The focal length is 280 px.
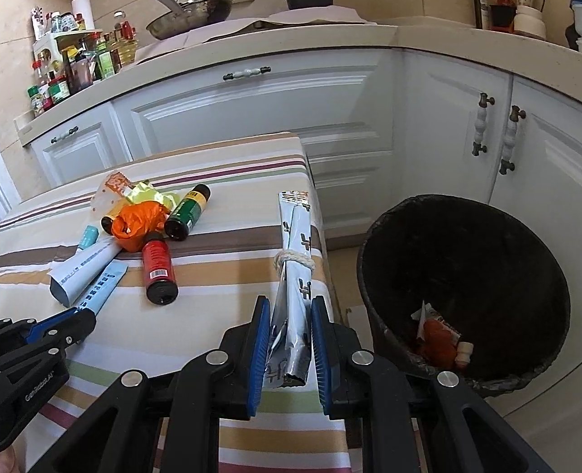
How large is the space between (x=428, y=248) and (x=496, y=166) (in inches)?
8.25

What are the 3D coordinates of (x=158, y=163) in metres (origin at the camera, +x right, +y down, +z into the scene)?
(-0.215, -0.118, 0.404)

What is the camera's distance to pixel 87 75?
59.7cm

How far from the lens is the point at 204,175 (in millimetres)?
337

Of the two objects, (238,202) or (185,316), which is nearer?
(185,316)

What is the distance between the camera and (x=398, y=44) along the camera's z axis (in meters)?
0.557

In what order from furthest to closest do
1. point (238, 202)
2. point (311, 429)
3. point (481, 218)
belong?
1. point (481, 218)
2. point (238, 202)
3. point (311, 429)

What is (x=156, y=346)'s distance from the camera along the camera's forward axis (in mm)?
154

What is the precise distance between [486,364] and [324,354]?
0.363 metres

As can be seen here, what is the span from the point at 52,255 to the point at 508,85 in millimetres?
688

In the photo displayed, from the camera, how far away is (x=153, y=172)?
38.1cm

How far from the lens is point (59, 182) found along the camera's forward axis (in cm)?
69.9

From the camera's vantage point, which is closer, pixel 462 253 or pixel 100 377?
pixel 100 377

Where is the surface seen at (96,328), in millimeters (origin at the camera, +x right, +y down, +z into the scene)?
(-149, 71, 167)

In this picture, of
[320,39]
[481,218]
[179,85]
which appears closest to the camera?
[481,218]

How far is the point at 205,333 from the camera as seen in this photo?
161 mm

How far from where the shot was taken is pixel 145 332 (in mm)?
163

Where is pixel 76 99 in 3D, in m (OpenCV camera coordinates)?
(-0.611, -0.390, 0.544)

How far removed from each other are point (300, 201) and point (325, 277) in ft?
0.186

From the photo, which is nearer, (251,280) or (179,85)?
(251,280)

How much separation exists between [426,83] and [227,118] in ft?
1.697

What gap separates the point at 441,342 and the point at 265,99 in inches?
26.08

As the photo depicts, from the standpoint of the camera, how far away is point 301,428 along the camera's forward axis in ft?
0.360
